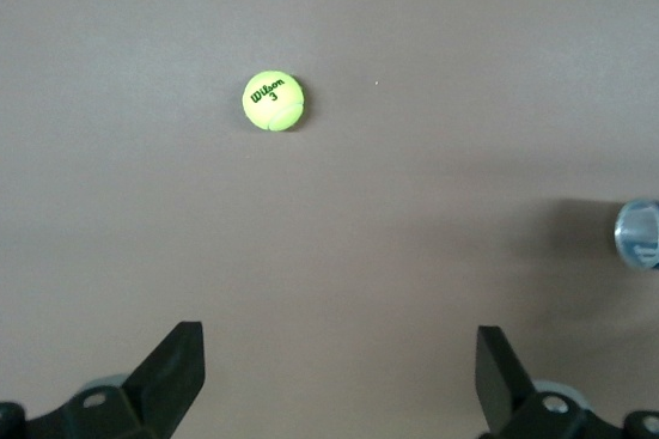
Q1. Looking at the image, how far left or right of the fingertips is the ball? I need it in m. Roughly is fine. Use signs: + is right.
A1. -0.09

Q2. What's the approach distance from the fingertips to the ball? I need it in m. Roughly is fine.
A2. 0.35

Q3. What is the up/down distance the TCP must travel in the tool frame to align with the ball? I need it in m. Roughly is fine. Use signs: + is up.
A3. +0.12

